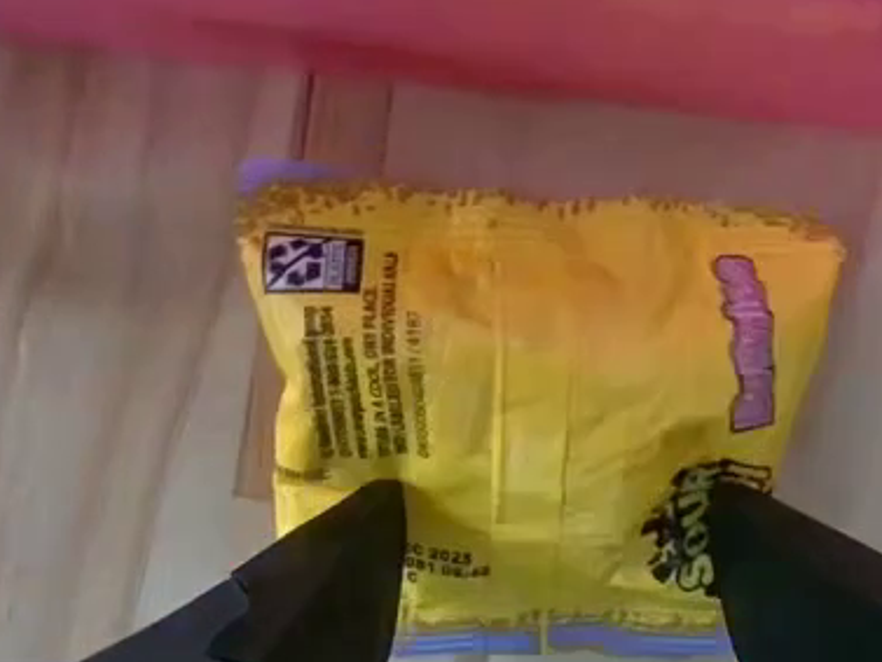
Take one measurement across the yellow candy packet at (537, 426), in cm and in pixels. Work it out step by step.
Physical size ≈ 6.9 cm
Endpoints: (278, 409), (784, 444)
Size in the image = √((784 − 278)² + (444 − 409)²) = 507 px
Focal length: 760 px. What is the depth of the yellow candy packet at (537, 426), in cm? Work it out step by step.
Distance = focal length × physical size / size in the image = 760 × 6.9 / 507 = 10.3 cm
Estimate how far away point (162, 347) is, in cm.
11.1
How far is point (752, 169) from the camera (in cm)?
11.4
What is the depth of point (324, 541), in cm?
8.3
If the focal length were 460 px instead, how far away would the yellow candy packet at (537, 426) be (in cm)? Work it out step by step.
Distance = focal length × physical size / size in the image = 460 × 6.9 / 507 = 6.3 cm
